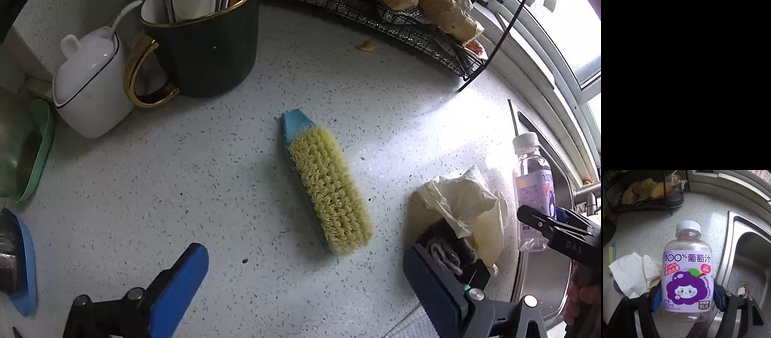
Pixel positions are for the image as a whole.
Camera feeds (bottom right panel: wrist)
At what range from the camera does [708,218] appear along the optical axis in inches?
6.73

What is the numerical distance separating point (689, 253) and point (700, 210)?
0.153 meters

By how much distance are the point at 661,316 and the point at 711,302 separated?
116 mm

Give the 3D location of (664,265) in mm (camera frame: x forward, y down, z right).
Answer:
(87, 12, -26)

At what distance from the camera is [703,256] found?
0.084 m

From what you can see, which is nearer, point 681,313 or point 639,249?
point 681,313

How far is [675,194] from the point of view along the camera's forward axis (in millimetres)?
169

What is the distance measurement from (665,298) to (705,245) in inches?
3.09

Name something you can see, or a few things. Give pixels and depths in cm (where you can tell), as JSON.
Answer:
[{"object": "steel sink", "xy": [758, 273]}, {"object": "empty grape juice bottle", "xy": [687, 273], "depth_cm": 7.8}, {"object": "window sill", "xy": [738, 192]}]

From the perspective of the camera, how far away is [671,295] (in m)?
0.073

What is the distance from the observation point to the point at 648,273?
0.401ft

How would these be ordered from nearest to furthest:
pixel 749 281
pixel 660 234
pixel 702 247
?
pixel 702 247 → pixel 660 234 → pixel 749 281

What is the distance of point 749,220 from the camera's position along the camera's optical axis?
15.6cm

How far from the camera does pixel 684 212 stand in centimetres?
18.3

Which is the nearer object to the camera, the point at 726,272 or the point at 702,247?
the point at 702,247

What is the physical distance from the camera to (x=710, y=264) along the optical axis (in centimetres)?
8.5

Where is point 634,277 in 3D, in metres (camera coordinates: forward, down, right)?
(0.110, 0.041, -0.092)

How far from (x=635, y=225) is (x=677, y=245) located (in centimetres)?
19.9
